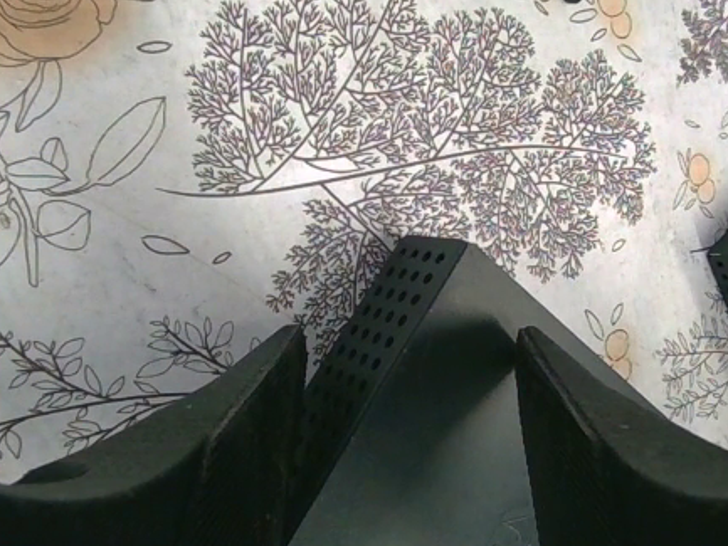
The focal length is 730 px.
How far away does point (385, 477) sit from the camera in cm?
13.8

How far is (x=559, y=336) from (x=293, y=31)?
8.6 centimetres

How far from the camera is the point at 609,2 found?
18.8 centimetres

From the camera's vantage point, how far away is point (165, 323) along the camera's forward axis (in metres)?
0.142

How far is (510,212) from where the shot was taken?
0.585ft

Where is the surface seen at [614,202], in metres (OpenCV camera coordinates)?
(0.070, -0.020, 0.195)

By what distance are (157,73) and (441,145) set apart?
0.065 metres

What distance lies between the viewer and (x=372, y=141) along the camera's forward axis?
6.25 inches

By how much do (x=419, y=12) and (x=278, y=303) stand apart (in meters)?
0.072

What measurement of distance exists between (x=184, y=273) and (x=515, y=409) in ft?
0.240

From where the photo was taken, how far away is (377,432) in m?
0.136

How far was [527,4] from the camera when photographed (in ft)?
0.574

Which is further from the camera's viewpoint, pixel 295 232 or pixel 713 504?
pixel 295 232

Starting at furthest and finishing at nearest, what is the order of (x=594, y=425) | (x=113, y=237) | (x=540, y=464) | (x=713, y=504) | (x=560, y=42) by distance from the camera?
1. (x=560, y=42)
2. (x=113, y=237)
3. (x=540, y=464)
4. (x=594, y=425)
5. (x=713, y=504)

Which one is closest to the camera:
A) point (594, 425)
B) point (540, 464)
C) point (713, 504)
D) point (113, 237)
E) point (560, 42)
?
point (713, 504)

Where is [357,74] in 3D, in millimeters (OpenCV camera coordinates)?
(-1, -43, 155)

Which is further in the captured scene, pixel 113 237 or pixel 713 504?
pixel 113 237

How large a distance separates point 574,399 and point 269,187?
7.8 centimetres

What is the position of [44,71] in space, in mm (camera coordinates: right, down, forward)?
(-55, -35, 128)

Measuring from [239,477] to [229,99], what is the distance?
78 millimetres

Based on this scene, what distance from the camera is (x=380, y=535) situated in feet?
0.453

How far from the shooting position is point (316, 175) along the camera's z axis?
154mm
